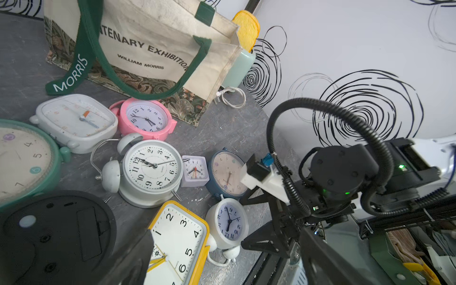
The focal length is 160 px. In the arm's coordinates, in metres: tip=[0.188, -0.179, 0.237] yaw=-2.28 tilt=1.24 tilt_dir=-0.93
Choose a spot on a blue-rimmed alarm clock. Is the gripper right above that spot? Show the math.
Blue-rimmed alarm clock: at (225, 164)
Going straight down, the gripper lands at: (145, 267)
Error right in the image ≈ 0.128 m
Error up in the image ≈ 0.205 m
Image right, in the arm's axes = (cos(yaw), sin(yaw)) = (cos(-2.28), sin(-2.28)) = (-0.651, -0.759)
Image up, in the arm's axes = (-sin(yaw), cos(yaw)) = (0.759, -0.651)
Move = error right * image right + error up * image up = 0.128 * (-0.651, -0.759) + 0.205 * (0.759, -0.651) = (0.072, -0.231) m
New position = tip + move = (0.188, -0.179) + (0.072, -0.231) = (0.260, -0.410) m
Length of the move = sqrt(0.072^2 + (-0.231)^2) = 0.242 m
Lined up (within 0.02 m)? 0.242 >= 0.02, so no
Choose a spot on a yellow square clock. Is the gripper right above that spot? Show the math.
Yellow square clock: at (179, 230)
Going straight down, the gripper lands at: (145, 267)
Error right in the image ≈ 0.036 m
Error up in the image ≈ 0.048 m
Image right, in the arm's axes = (cos(yaw), sin(yaw)) = (cos(-2.28), sin(-2.28)) = (-0.651, -0.759)
Image up, in the arm's axes = (-sin(yaw), cos(yaw)) = (0.759, -0.651)
Move = error right * image right + error up * image up = 0.036 * (-0.651, -0.759) + 0.048 * (0.759, -0.651) = (0.013, -0.059) m
New position = tip + move = (0.188, -0.179) + (0.013, -0.059) = (0.201, -0.238) m
Length of the move = sqrt(0.013^2 + (-0.059)^2) = 0.060 m
Lined up (within 0.02 m)? 0.060 >= 0.02, so no
